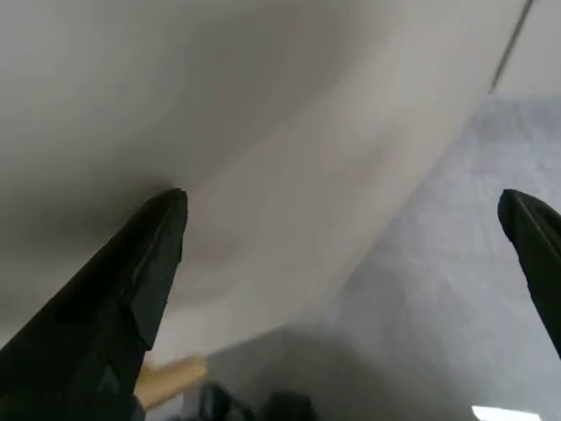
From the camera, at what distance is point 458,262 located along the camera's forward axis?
2.191 ft

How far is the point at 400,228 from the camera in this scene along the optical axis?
2.343ft

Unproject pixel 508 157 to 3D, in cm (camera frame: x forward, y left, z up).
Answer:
(67.1, -38.7, 9.0)

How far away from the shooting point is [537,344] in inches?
23.82

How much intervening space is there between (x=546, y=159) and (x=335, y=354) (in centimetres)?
48.3

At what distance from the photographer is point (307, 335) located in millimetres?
731

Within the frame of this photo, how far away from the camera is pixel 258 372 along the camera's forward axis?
74.8 cm

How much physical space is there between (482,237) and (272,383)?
442 millimetres

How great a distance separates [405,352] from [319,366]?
148mm

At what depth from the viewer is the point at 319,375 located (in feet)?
2.327

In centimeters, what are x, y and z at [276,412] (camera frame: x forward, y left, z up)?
(67.1, 0.4, -32.8)

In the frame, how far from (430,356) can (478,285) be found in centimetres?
14.0

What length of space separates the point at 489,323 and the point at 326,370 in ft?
0.920

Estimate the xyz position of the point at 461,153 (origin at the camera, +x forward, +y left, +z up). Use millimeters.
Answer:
(698, -316, 99)

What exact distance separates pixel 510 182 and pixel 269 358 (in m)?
0.519

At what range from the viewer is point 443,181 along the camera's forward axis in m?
0.701

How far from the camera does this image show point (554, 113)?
659 millimetres

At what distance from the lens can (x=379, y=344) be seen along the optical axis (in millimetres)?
685
